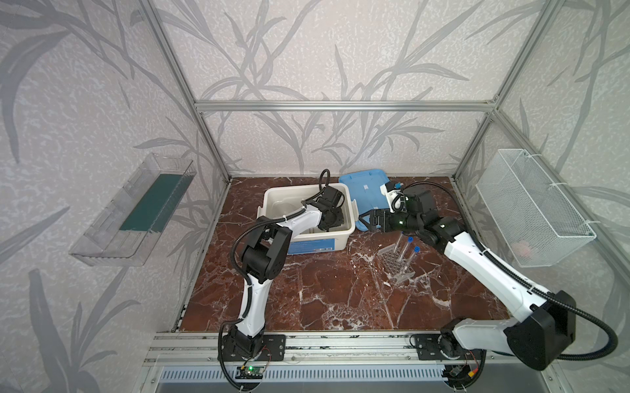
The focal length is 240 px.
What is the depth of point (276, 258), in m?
0.546
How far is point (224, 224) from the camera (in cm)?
105.6
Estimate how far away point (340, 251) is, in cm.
96.7
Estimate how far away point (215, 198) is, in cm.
118.7
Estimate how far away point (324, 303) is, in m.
0.845
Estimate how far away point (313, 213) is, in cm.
70.2
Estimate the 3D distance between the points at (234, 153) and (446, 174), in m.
1.089
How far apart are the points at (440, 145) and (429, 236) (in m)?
0.746
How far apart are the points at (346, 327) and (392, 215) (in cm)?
41.2
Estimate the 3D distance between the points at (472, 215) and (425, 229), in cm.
72.1
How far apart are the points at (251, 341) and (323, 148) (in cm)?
82.8
